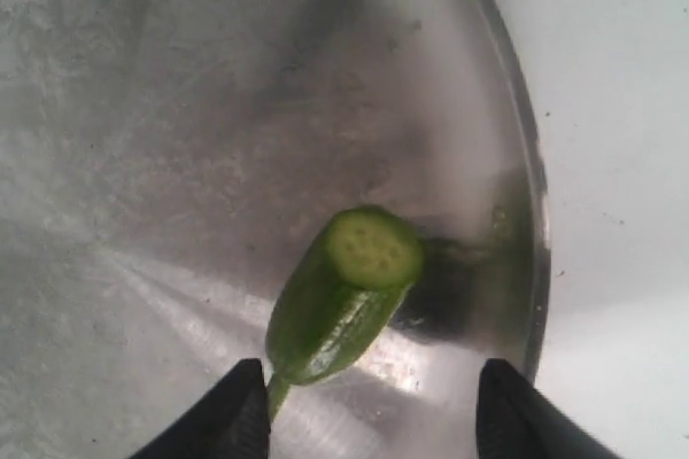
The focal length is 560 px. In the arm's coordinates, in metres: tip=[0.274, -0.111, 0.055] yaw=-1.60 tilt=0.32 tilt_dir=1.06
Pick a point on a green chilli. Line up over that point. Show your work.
Green chilli: at (346, 293)
Where the gripper would land: (406, 345)
Gap right in the image ≈ -0.012 m
Gap up in the image ≈ 0.018 m
Image right, in the arm's axes = (cos(yaw), sin(yaw)) = (cos(-1.60), sin(-1.60)) = (-0.029, -1.000)
Image up, in the arm's axes = (-sin(yaw), cos(yaw)) = (1.000, -0.029)
Move = gap right × image right + gap up × image up = -0.012 × (-0.029, -1.000) + 0.018 × (1.000, -0.029) = (0.018, 0.011) m
New position = tip + move = (0.274, -0.111) + (0.018, 0.011) = (0.292, -0.100) m
Distance to move = √(0.018² + 0.011²) = 0.021 m
Lined up to begin with (within 0.02 m)? 0.021 ≥ 0.02, so no
